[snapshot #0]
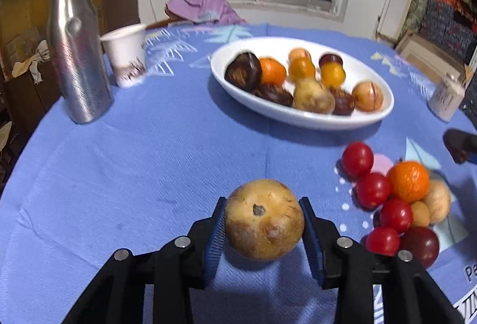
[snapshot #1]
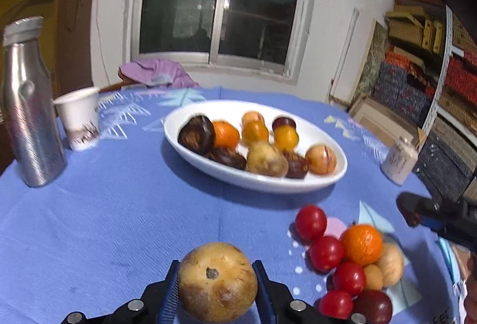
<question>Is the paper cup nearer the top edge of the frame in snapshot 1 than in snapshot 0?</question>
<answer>No</answer>
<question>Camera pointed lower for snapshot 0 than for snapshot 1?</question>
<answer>Yes</answer>
